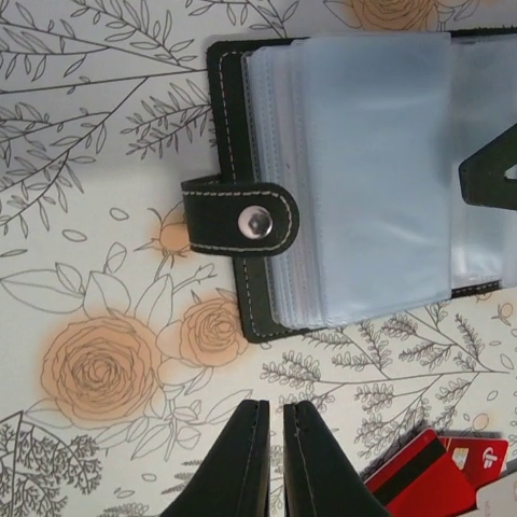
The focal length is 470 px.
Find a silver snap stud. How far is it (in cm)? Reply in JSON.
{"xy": [253, 221], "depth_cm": 13.4}
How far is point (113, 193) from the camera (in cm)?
15.1
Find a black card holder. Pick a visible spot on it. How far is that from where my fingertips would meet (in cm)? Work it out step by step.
Where the fingertips would meet: pixel (279, 425), depth ≈ 9.5 cm
Black card holder: pixel (222, 194), depth ≈ 13.5 cm
Ahead = object depth - fingertip depth = 13.5 - 9.5 = 4.0 cm
Right of the fingertips ≈ -1.6 cm
Down from the fingertips ≈ -5.3 cm
Total distance = sqrt(ahead^2 + right^2 + down^2) = sqrt(4.0^2 + (-1.6)^2 + (-5.3)^2) = 6.8 cm
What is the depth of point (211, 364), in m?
0.173
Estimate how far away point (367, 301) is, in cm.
16.6
